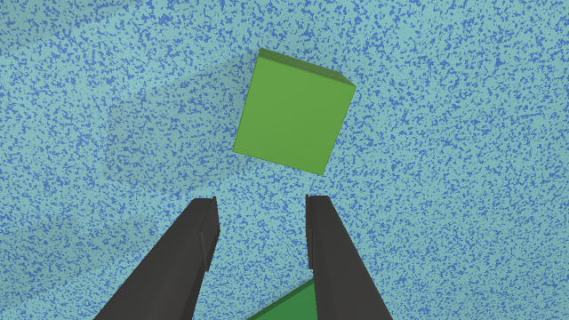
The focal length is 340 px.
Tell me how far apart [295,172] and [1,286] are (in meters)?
0.161

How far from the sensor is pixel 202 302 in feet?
0.594

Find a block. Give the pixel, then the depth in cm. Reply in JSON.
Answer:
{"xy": [292, 112], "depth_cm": 10.9}

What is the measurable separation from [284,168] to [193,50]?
0.203 feet

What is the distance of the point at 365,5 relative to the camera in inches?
5.03

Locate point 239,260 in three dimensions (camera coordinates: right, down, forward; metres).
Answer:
(-0.023, 0.050, 0.171)

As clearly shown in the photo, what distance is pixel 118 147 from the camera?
0.480ft

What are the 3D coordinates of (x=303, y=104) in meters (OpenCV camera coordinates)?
(0.006, -0.018, 0.109)

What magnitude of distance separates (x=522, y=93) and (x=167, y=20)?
14.6 cm

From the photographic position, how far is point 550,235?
171 millimetres

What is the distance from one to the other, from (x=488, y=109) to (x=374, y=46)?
0.188ft

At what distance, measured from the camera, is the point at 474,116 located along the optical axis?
0.146m

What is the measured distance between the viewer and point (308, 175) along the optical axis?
6.07 inches

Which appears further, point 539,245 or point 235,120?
point 539,245

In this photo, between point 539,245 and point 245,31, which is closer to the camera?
point 245,31

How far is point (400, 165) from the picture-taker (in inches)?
6.04

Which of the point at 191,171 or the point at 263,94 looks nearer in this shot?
the point at 263,94

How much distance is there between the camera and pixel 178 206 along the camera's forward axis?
0.519ft
